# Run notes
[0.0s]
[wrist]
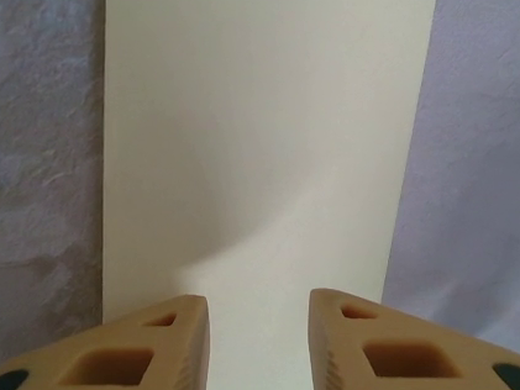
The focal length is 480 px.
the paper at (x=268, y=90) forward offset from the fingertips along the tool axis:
0.028 m.
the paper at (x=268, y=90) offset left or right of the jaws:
Right: 0.003 m.
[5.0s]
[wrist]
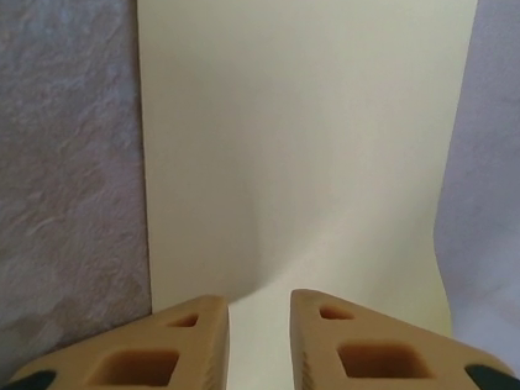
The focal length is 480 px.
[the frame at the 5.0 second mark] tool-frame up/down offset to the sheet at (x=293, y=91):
Up: 0.041 m.
